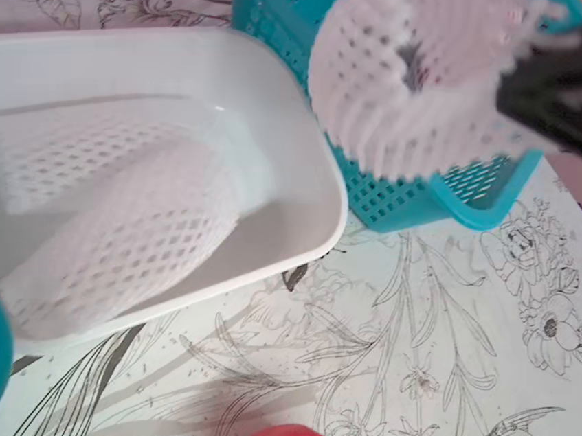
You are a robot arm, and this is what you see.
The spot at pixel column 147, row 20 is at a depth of 39.2 cm.
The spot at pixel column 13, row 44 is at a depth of 25.8 cm.
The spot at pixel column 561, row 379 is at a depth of 43.8 cm.
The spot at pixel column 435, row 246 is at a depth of 43.6 cm.
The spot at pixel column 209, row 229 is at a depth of 27.1 cm.
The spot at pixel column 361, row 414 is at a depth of 32.9 cm.
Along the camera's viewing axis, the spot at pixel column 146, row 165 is 26.9 cm out.
